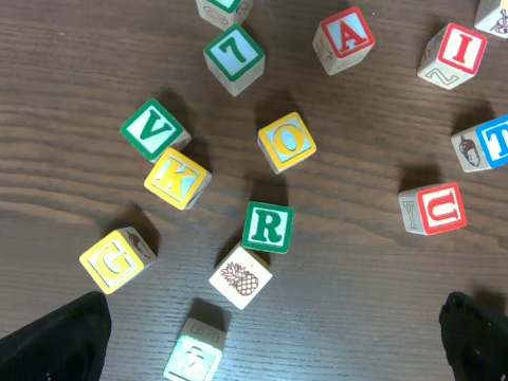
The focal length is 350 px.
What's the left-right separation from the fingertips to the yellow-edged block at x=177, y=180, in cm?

left by 6.0 cm

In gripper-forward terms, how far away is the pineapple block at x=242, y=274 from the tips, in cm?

~10.2 cm

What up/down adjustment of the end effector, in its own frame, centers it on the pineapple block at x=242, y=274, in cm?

down by 7.2 cm

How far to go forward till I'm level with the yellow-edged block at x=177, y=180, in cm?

~12.8 cm

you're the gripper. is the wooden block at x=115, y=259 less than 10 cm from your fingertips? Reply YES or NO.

NO

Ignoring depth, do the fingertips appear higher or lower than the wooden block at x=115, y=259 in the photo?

lower

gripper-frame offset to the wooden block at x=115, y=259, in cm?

left by 9.7 cm, then down by 6.1 cm, then forward by 10.2 cm

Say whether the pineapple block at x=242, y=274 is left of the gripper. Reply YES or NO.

YES

